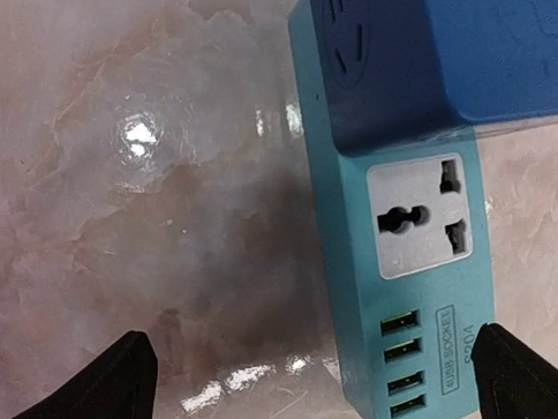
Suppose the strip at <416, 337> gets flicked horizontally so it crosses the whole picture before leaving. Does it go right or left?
left
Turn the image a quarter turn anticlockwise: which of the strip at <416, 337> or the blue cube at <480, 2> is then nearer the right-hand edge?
the strip
